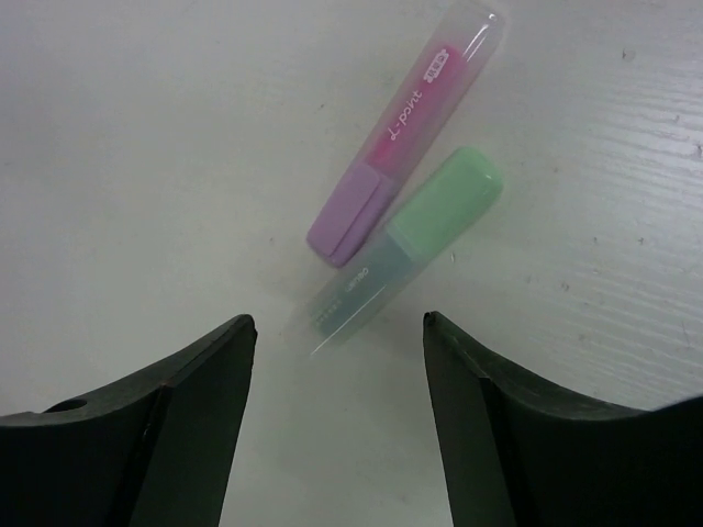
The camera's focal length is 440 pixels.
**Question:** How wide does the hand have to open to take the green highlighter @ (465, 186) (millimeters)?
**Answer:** 23

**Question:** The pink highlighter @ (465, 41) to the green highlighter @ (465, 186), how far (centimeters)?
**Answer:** 6.0

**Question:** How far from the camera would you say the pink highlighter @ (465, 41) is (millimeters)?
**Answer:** 170

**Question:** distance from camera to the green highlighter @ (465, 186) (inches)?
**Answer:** 6.3

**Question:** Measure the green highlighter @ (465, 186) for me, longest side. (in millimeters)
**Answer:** 112

